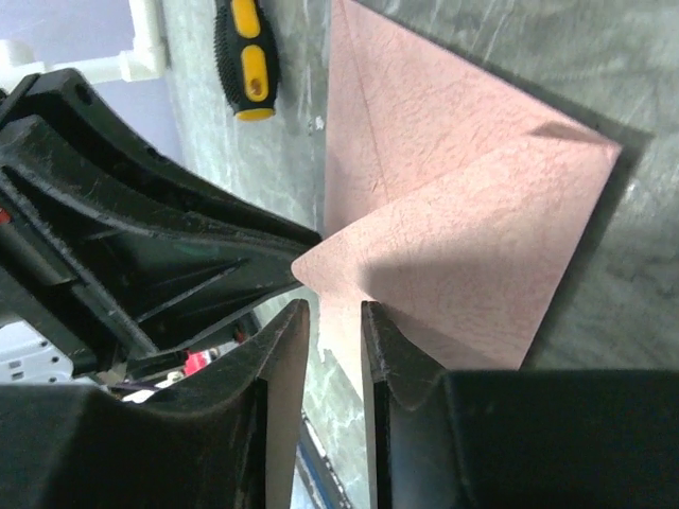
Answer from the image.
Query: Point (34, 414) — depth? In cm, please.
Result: I'd say 3.3 centimetres.
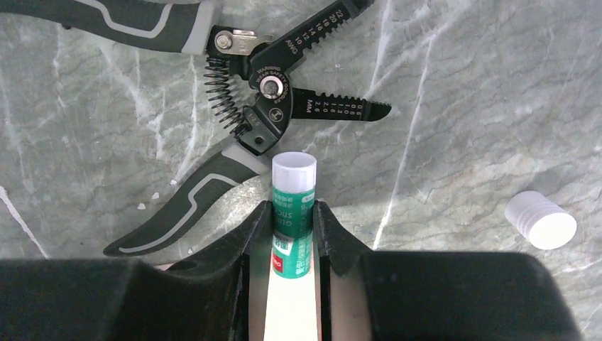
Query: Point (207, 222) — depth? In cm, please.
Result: I'd say 16.3 centimetres.
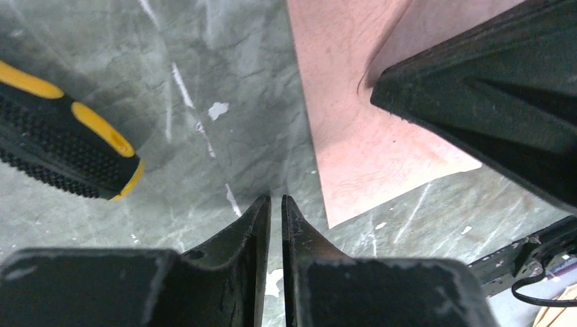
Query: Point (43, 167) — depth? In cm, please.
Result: I'd say 8.1 centimetres.
